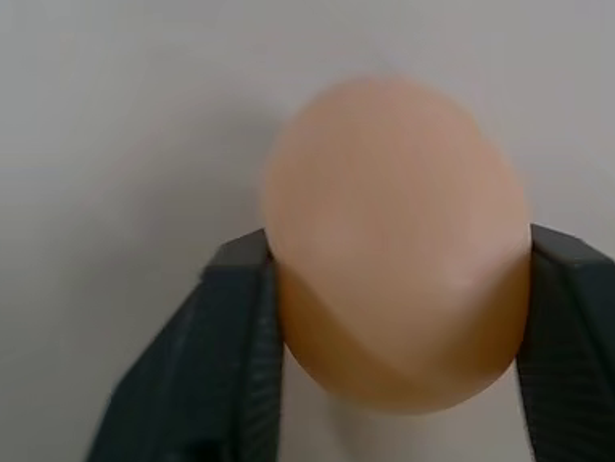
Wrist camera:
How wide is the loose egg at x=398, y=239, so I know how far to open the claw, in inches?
Best guess: 1.3 in.
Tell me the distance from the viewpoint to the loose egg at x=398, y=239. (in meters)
Its depth is about 0.079 m.
